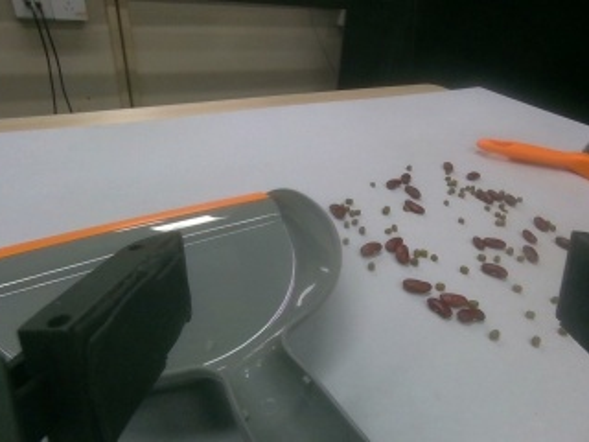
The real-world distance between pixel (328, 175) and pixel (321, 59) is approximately 1.52 m.
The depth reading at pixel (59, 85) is 1.27 m.
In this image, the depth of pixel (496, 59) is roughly 1.10 m.
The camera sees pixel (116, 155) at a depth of 0.34 m.
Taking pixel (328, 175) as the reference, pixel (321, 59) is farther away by 1.37 m.
